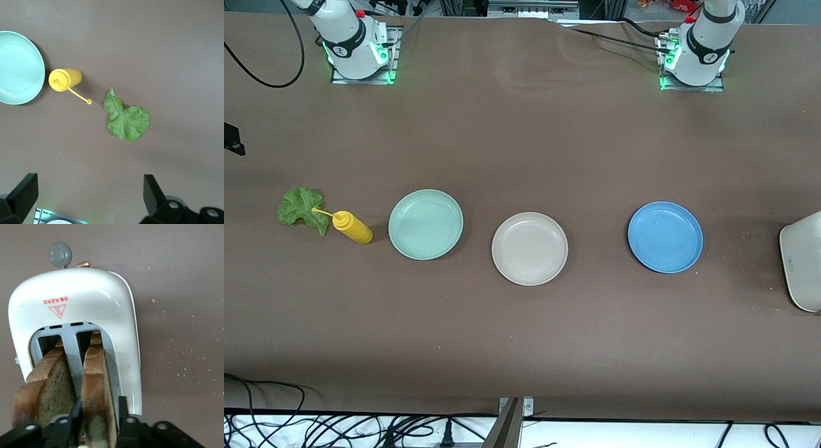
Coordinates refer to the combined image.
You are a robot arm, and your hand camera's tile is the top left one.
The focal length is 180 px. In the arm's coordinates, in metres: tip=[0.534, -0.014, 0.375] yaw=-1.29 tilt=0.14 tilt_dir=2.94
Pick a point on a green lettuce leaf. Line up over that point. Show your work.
Green lettuce leaf: pixel (127, 119)
Spot straight below the gripper: (107, 103)
Offset right in the picture ~ 0.058 m
Offset up in the picture ~ -0.048 m
Picture right, in the arm's axes = (cos(yaw), sin(yaw)) = (cos(-1.29), sin(-1.29)) = (0.277, -0.961)
Picture up, in the arm's axes = (-sin(yaw), cos(yaw)) = (0.961, 0.277)
Move = offset right * picture right + offset up * picture up = 0.058 * (0.277, -0.961) + (-0.048) * (0.961, 0.277) = (-0.030, -0.069) m
Goal = tip + move = (0.534, -0.014) + (-0.030, -0.069) = (0.504, -0.083) m
Distance to move = sqrt((-0.030)**2 + (-0.069)**2) = 0.075 m
Already lined up (within 0.02 m)? 0.075 >= 0.02, so no
